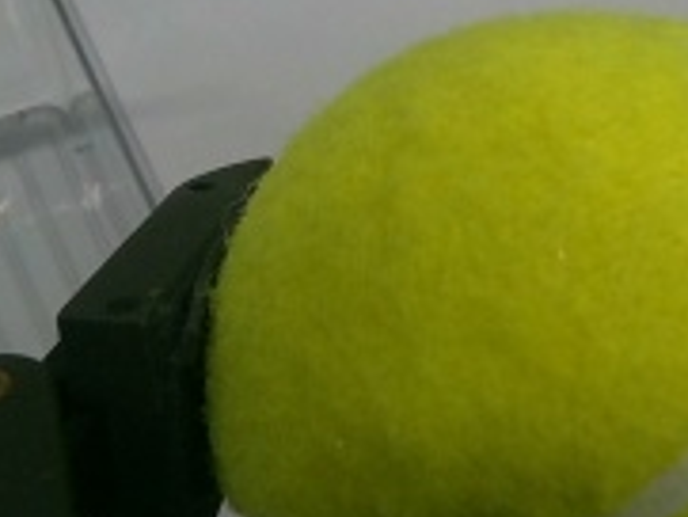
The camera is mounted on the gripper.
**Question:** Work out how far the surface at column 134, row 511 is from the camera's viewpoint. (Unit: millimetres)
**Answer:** 77

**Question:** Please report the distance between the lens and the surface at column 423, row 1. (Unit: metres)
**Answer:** 0.267

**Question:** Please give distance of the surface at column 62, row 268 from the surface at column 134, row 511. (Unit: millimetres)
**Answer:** 159

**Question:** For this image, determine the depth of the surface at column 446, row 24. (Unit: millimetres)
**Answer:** 265

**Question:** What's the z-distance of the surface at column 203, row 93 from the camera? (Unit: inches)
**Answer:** 9.7

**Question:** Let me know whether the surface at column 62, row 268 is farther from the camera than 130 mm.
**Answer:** yes

